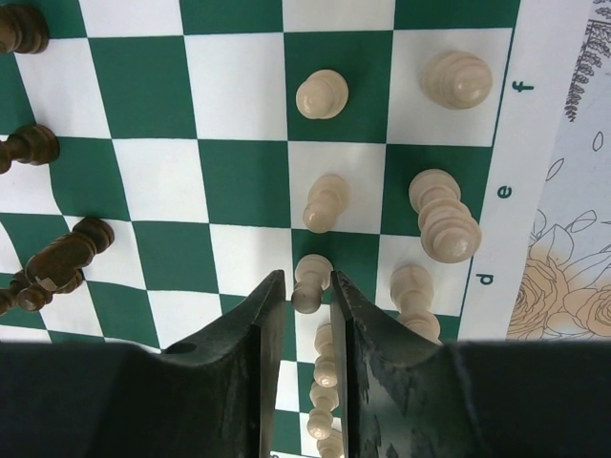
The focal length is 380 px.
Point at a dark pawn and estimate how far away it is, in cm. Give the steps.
Location: (32, 145)
Edge pixels: (22, 127), (30, 163)
Size in the image = sqrt((30 - 22)^2 + (163 - 127)^2) = 37 px
Real size: about 1.5 cm
Distance from the camera = focal length * real size / size in the image = 380 * 1.5 / 37 = 15.4 cm
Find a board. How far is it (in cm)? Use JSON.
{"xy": [166, 97], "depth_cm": 14.4}
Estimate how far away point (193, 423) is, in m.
0.05
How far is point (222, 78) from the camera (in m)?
0.14
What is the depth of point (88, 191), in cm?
16.8
